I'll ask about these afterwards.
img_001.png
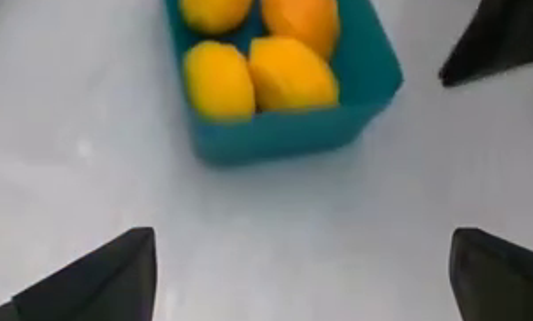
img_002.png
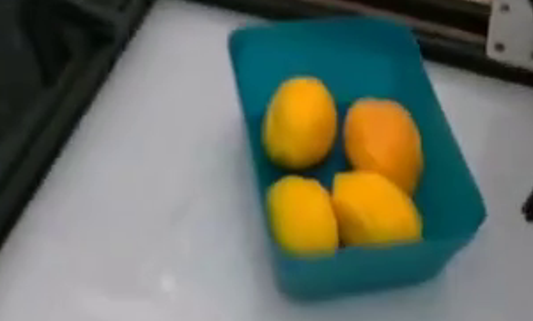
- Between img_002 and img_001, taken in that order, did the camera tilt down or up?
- Down
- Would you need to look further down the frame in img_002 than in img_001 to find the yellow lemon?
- Yes
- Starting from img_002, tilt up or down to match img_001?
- Down
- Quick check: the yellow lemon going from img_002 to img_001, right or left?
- Left
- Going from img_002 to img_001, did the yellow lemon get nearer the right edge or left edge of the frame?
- Left edge
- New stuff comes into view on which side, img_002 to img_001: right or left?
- Right
